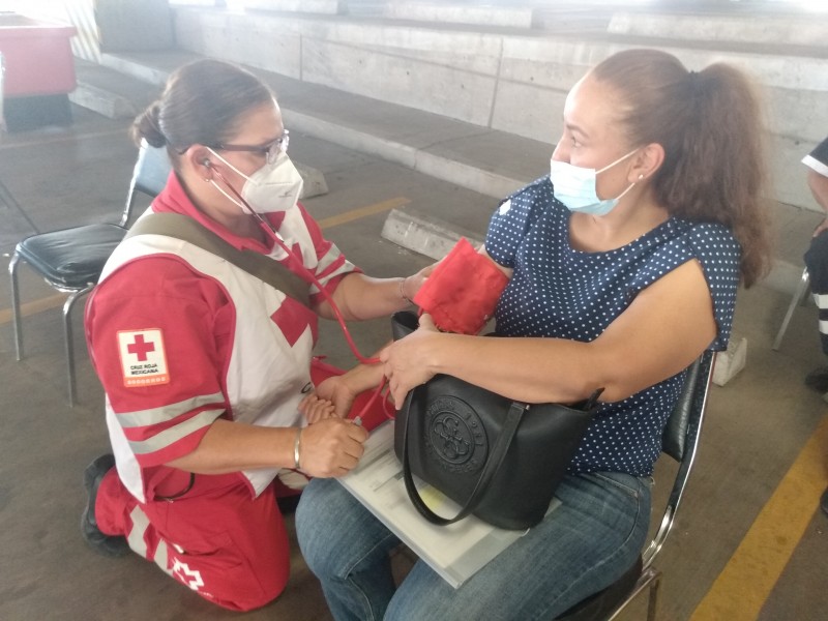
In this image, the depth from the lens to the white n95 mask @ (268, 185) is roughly 1.23 m.
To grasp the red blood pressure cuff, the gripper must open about 0.12 m.
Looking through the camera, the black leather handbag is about 0.96 m away.
